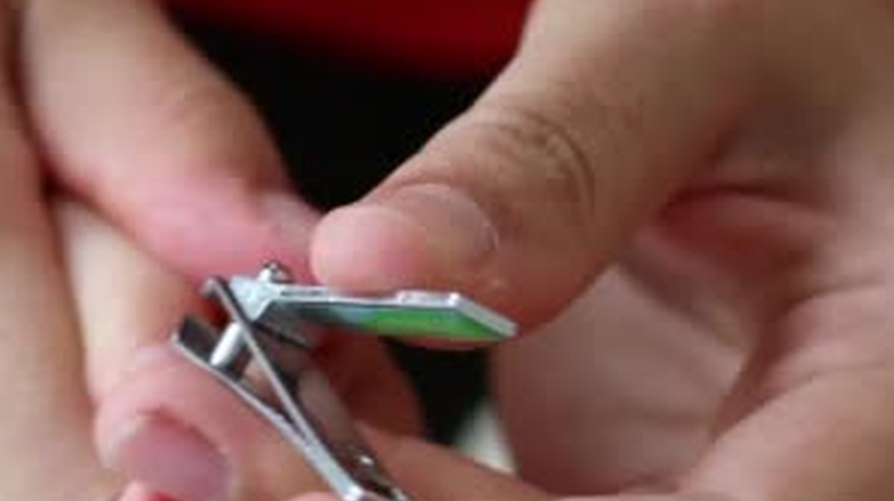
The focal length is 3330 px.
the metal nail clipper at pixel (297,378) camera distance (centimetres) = 47
